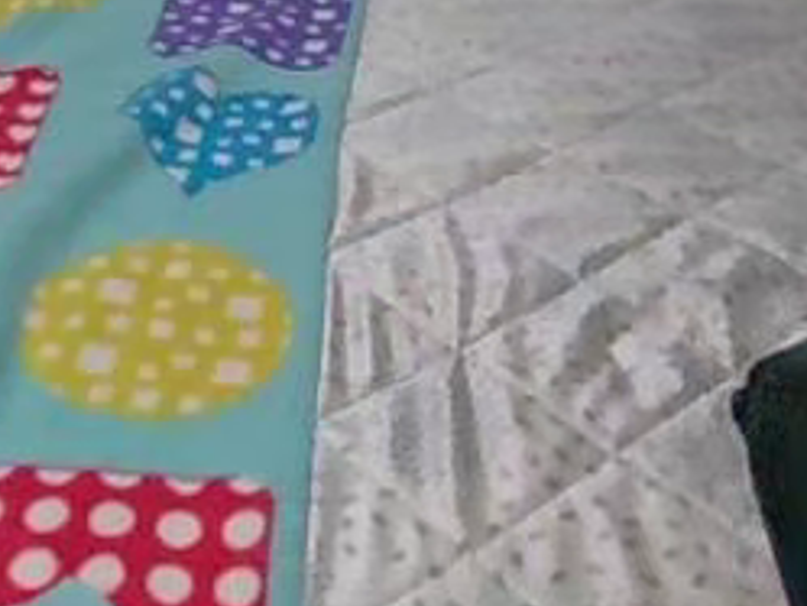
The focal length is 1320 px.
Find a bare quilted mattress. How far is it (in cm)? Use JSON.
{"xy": [727, 79], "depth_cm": 89.6}
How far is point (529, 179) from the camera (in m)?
0.791
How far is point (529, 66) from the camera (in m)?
0.902
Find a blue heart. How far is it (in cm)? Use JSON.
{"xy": [202, 134], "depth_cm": 80.6}
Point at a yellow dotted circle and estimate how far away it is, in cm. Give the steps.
Position in the image: (160, 328)
Edges: (24, 330), (290, 330)
Span in pixels = 290 - 24 = 266 px
Real span ≈ 13.4 cm
Distance from the camera = focal length · real span / span in pixels = 1320 · 13.4 / 266 = 66.5 cm
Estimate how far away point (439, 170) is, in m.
0.796
